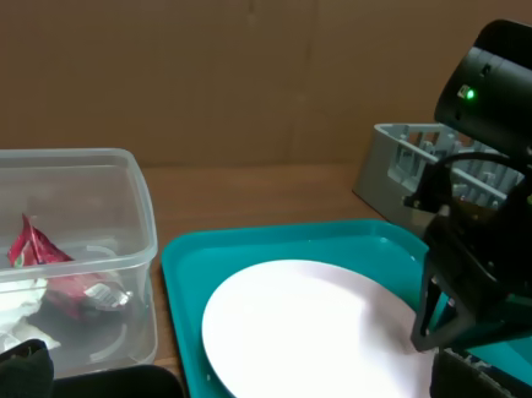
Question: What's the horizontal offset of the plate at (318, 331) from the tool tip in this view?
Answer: Right by 63 mm.

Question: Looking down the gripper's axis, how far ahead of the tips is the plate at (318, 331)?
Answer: Approx. 191 mm.

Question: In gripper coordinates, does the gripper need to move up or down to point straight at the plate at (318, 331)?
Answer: Down.

